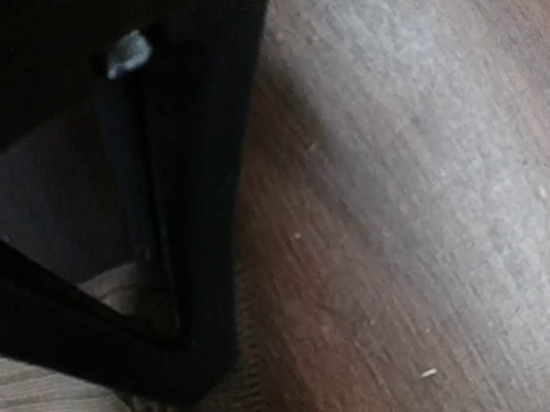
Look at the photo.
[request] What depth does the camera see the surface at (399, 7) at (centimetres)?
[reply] 8.8 centimetres
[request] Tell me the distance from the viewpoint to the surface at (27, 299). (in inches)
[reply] 1.7 inches
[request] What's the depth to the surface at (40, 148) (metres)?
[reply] 0.100 metres
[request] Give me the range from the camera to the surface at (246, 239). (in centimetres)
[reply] 9.2 centimetres
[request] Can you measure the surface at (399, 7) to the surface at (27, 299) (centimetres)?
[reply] 8.8 centimetres
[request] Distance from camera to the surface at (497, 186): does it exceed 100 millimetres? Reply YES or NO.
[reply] NO
